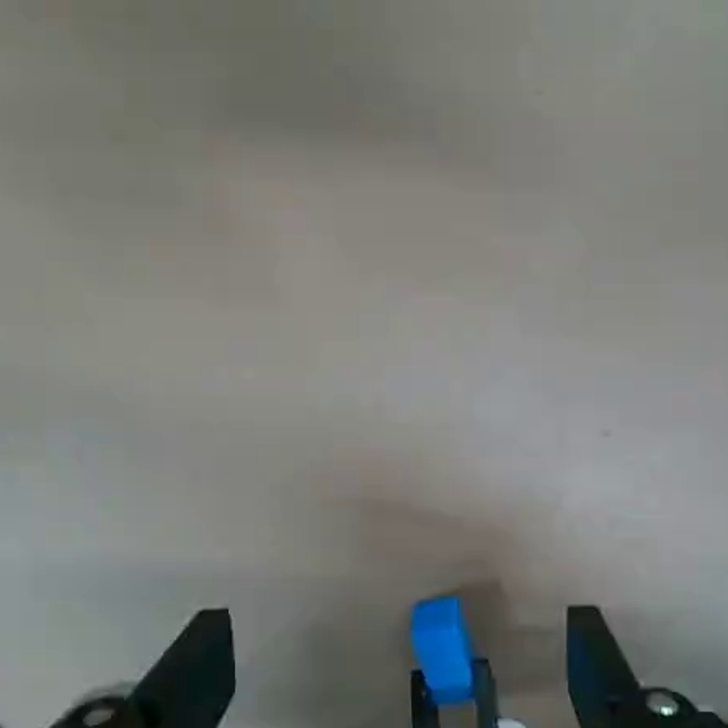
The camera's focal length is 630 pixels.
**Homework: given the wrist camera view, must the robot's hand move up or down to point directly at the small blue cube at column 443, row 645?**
Down.

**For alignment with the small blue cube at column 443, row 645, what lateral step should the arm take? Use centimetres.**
Right by 1.0 centimetres.

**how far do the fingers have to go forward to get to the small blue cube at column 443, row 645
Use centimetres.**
About 8.6 centimetres.

